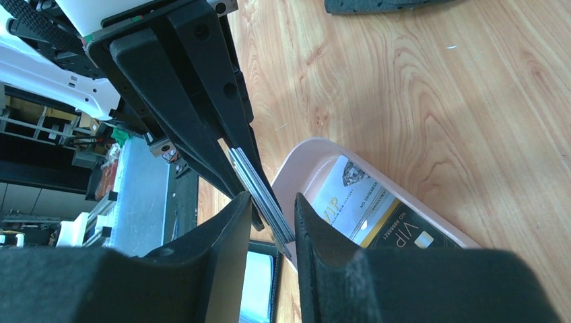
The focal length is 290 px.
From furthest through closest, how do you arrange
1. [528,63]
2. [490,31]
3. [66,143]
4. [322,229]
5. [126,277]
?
[66,143]
[490,31]
[528,63]
[322,229]
[126,277]

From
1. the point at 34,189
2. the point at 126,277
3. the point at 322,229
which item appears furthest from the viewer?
the point at 34,189

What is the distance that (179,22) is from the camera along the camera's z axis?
0.438 ft

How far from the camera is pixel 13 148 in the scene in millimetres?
3785

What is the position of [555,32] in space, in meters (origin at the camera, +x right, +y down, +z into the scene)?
(0.172, -0.080, 0.182)

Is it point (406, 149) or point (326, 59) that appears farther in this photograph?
point (326, 59)

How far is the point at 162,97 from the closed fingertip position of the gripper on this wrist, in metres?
0.07

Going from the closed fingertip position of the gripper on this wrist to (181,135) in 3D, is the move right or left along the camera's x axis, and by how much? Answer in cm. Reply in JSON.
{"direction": "left", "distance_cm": 4.8}

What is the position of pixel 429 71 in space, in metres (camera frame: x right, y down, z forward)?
(0.121, -0.073, 0.237)

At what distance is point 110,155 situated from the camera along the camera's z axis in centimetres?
369.9

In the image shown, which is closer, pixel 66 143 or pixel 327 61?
pixel 327 61

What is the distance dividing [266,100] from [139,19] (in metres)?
0.28

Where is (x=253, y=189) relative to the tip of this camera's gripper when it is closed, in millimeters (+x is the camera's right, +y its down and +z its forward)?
(-8, -5, -9)

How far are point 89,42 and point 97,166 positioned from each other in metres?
4.63

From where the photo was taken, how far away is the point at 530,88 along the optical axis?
184 millimetres

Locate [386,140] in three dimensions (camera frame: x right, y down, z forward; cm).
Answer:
(9.0, -1.7, 25.1)

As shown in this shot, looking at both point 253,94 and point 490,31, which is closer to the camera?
point 490,31

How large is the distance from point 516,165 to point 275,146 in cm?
24.3

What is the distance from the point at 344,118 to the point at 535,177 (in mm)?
160

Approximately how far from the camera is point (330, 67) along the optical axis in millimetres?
329

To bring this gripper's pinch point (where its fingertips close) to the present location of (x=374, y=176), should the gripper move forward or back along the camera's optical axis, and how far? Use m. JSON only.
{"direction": "forward", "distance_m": 0.078}

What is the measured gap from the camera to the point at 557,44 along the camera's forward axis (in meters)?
0.18

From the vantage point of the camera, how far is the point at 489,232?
0.590 ft

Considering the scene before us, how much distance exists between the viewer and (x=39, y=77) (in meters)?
0.38

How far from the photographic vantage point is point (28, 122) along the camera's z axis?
3988 millimetres

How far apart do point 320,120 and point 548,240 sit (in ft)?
0.69

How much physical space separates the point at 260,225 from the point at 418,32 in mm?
218
